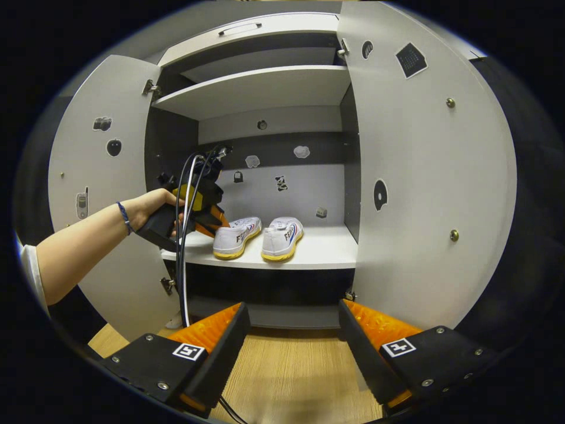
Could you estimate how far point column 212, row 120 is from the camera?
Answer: around 56.6 cm
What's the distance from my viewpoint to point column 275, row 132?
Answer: around 55.7 cm
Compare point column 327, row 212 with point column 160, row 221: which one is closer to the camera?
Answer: point column 160, row 221
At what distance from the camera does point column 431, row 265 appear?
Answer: around 10.3 cm
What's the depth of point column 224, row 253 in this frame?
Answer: around 38.8 cm
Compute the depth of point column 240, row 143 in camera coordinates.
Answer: around 58.0 cm
